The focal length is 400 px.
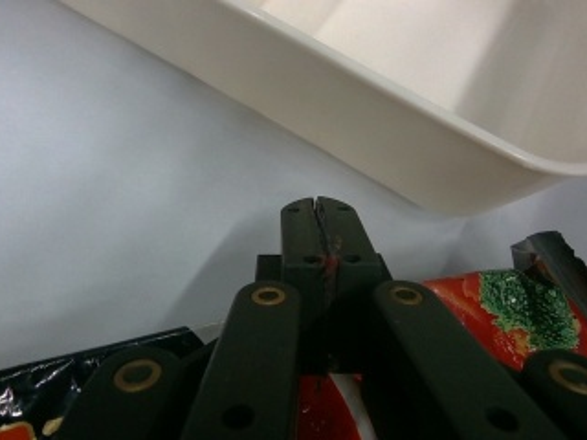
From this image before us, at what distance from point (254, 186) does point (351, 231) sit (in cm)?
5.1

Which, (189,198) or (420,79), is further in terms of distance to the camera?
(420,79)

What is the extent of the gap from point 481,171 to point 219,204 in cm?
7.6

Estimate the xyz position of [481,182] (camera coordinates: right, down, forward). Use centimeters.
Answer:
(4.6, -0.9, 10.0)

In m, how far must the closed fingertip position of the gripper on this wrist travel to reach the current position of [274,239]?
0.017

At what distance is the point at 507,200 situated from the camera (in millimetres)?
105

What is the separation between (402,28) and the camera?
0.162 m

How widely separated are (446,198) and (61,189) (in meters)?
0.117

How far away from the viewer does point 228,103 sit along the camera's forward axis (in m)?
0.139

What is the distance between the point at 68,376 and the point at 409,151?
9.2 cm

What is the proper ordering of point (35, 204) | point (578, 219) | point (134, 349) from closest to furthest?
point (134, 349), point (35, 204), point (578, 219)

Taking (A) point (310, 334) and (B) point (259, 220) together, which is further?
(B) point (259, 220)

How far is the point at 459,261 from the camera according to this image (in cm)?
13.4

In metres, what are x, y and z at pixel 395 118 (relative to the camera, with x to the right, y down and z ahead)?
(0.024, -0.024, 0.094)

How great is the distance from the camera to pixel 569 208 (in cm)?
14.7

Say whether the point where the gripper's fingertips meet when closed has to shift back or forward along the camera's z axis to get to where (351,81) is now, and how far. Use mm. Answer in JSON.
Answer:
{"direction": "back", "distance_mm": 24}

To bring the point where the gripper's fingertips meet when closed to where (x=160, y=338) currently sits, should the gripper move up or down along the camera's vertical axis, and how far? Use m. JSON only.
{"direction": "down", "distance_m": 0.017}

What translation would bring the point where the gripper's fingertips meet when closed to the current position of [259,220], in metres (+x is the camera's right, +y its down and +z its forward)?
(-0.016, -0.007, 0.014)

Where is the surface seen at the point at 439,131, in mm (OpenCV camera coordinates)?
(32, -20, 90)

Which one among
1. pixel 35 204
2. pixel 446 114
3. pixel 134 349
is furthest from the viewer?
pixel 35 204

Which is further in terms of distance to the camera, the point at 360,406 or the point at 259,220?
the point at 259,220

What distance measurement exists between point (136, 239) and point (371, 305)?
78 mm

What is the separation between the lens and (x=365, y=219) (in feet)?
0.438

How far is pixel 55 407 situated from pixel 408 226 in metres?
0.109

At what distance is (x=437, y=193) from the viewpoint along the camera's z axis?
0.384ft

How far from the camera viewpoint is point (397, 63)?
156 millimetres

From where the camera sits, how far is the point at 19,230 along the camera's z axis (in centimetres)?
11.5
